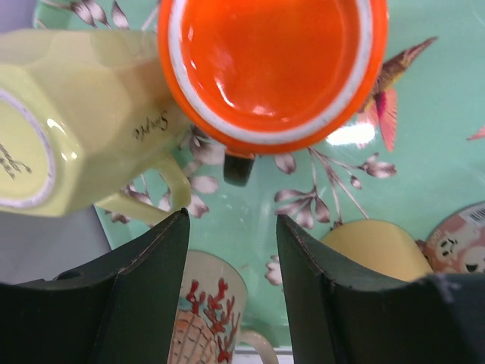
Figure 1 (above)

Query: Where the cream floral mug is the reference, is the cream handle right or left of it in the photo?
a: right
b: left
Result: a
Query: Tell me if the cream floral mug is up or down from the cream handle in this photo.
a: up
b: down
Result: a
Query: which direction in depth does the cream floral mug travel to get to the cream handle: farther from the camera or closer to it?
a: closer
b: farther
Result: b
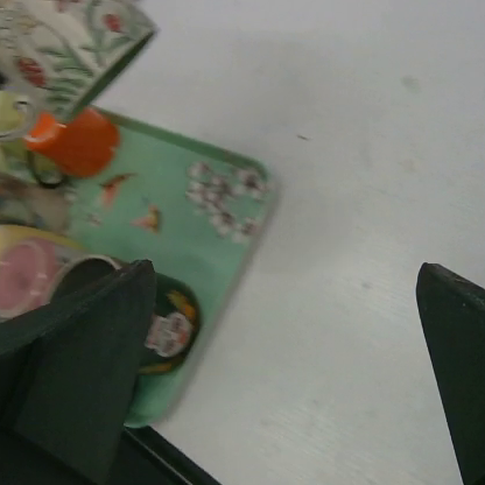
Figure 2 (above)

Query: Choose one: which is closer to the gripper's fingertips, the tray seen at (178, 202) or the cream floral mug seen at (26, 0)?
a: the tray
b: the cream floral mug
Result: b
